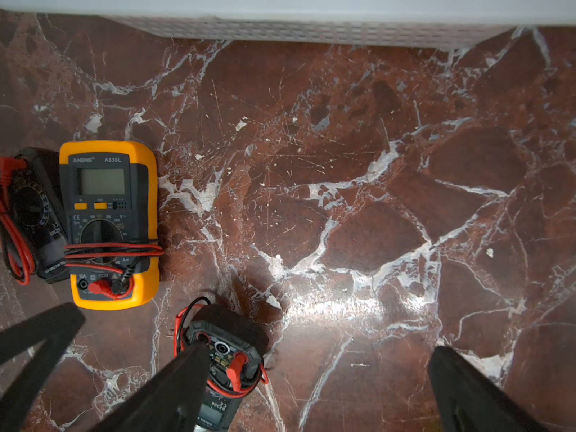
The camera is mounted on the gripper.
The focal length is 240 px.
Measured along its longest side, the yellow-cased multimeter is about 13.9 cm.
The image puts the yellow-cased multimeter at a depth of 21.4 cm.
